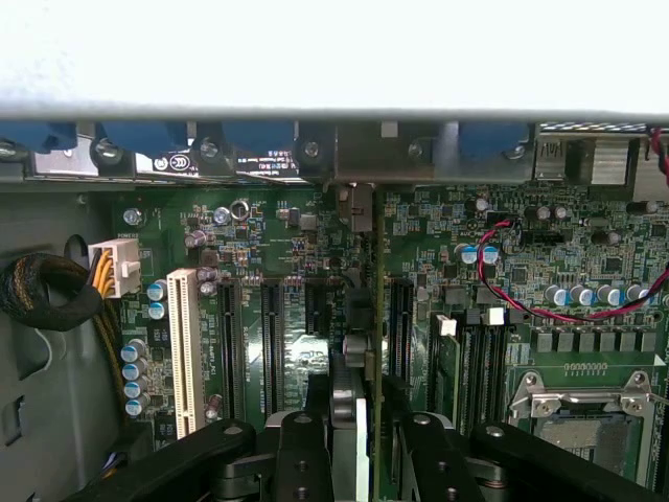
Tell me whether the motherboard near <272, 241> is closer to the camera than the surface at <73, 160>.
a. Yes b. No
b.
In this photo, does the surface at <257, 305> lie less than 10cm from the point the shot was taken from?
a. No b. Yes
a.
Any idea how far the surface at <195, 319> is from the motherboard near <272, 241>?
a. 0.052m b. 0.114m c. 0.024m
a.
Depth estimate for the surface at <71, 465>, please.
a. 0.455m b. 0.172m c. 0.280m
b.
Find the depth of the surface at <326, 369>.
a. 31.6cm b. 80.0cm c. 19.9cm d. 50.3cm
c.
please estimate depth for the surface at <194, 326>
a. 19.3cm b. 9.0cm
a.
